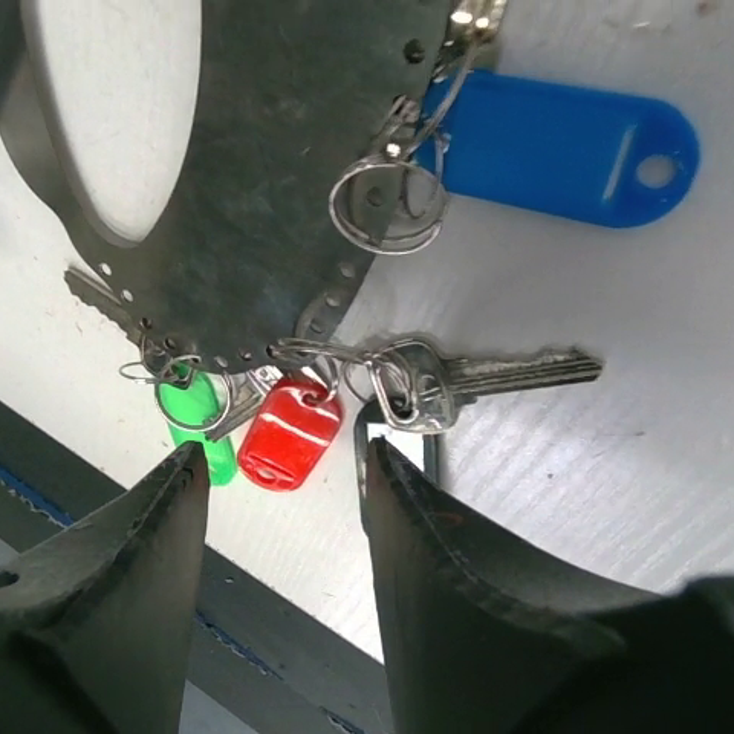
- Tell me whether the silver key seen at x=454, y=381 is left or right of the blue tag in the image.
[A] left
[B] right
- A
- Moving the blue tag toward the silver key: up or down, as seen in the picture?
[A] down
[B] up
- A
